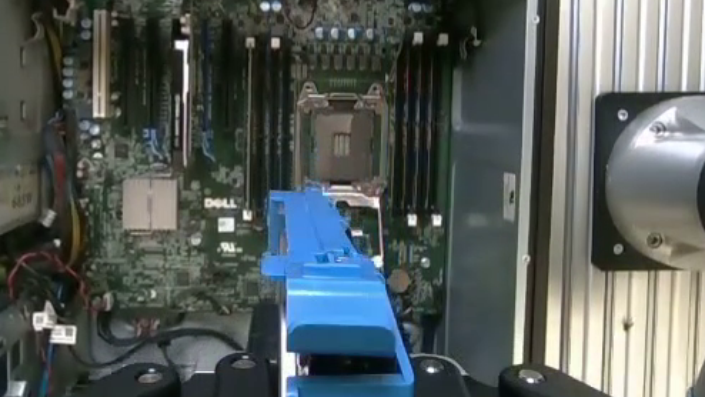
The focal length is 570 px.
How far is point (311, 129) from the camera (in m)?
0.479
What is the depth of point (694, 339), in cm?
53.4
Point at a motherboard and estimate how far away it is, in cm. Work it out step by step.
Position in the image: (221, 89)
Edges: (74, 131), (447, 131)
Span in pixels = 447 - 74 = 373 px
Physical span ~ 31.5 cm
Distance from the camera = focal length * physical span / span in pixels = 570 * 31.5 / 373 = 48.1 cm
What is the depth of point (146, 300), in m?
0.485
